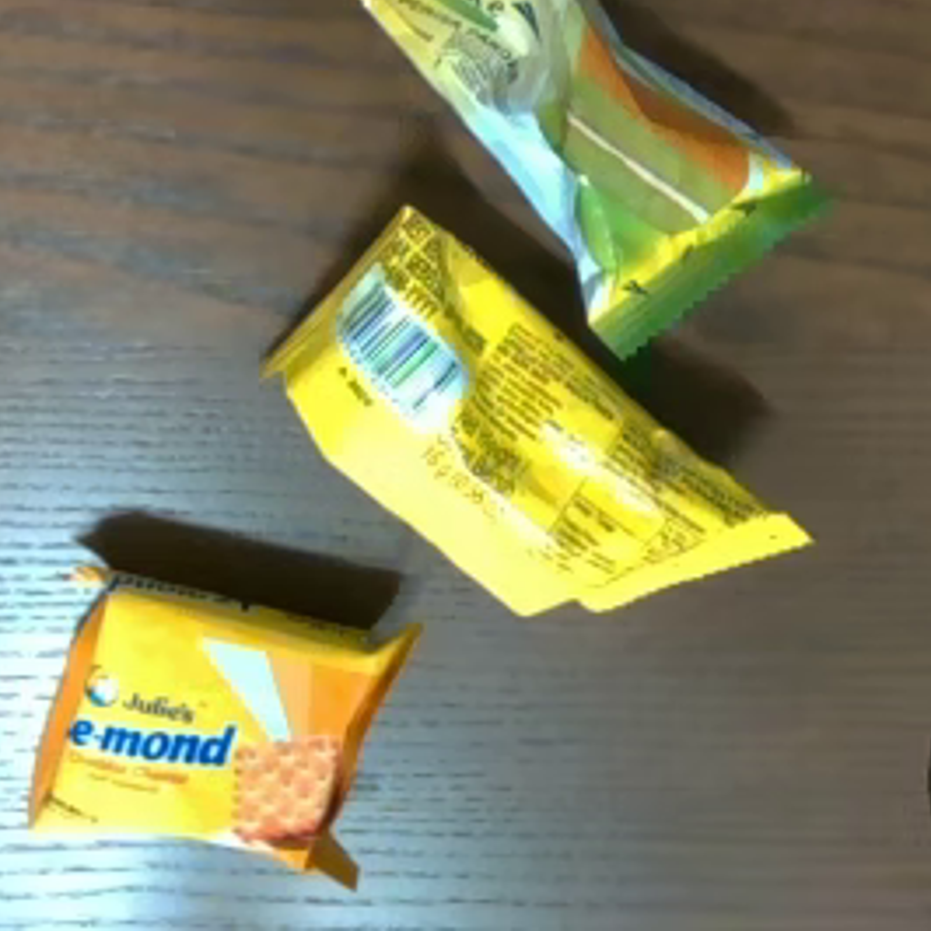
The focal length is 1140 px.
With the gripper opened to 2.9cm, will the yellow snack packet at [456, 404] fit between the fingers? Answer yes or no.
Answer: no
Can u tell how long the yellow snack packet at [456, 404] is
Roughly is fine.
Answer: ~10cm
